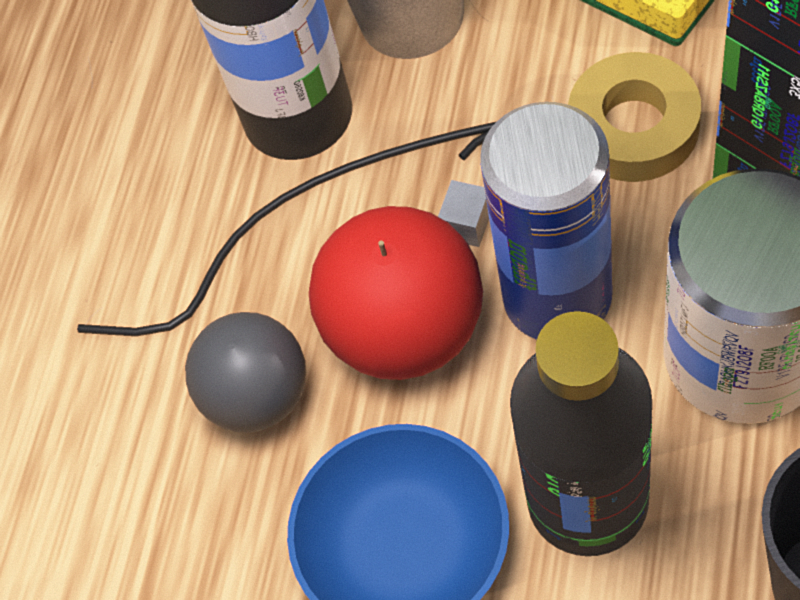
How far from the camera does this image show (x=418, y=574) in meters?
0.682

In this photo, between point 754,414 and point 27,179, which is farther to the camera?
point 27,179

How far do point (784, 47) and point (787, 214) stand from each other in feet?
0.222

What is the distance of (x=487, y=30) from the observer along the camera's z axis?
2.687 feet

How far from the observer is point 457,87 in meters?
0.805

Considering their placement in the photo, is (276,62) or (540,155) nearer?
(540,155)

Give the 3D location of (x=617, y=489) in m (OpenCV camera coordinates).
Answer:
(0.088, 0.076, 0.610)

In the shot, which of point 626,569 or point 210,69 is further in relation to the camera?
point 210,69

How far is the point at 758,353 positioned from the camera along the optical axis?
0.626 meters

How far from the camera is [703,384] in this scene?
26.47 inches

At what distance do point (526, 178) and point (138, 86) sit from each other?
0.300 m

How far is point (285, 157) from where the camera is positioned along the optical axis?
2.612 ft

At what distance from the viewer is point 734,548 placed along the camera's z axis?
2.205 ft

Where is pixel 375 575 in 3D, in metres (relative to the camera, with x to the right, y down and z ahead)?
(-0.011, 0.124, 0.684)

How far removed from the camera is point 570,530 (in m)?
0.651

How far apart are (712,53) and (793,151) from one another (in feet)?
0.469

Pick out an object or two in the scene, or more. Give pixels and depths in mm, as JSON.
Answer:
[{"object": "can", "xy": [549, 213], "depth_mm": 616}]

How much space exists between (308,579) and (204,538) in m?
0.065
